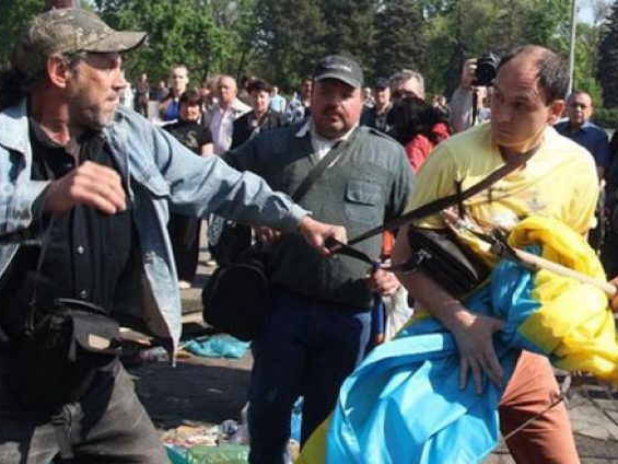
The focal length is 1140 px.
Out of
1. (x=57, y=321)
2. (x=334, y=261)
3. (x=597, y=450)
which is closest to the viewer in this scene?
(x=57, y=321)

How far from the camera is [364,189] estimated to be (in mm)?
4819

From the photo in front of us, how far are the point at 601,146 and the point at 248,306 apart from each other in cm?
599

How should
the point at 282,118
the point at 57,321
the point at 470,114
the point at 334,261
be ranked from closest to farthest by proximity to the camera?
1. the point at 57,321
2. the point at 334,261
3. the point at 470,114
4. the point at 282,118

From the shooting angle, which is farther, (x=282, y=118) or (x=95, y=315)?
(x=282, y=118)

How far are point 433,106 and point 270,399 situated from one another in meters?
3.63

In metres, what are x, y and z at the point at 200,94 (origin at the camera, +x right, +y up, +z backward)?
(-1.03, 1.30, -10.82)

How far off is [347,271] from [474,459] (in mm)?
1608

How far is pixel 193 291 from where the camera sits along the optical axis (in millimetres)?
10252

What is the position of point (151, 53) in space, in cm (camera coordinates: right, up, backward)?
(-780, 886, -5643)

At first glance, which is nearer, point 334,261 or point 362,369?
point 362,369

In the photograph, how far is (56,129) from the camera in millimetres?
3350

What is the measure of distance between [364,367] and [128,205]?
846 millimetres

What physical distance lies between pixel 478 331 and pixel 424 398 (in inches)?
11.6

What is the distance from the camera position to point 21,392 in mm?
3240

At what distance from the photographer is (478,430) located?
325cm

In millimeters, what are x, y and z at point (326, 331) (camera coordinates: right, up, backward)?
(72, -407, -4712)

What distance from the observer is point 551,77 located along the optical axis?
3.58m

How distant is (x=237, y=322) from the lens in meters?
4.75

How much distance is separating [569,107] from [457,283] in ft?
22.7

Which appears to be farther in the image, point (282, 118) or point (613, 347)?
point (282, 118)

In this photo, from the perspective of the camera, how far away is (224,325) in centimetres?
481

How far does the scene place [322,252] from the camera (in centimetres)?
369
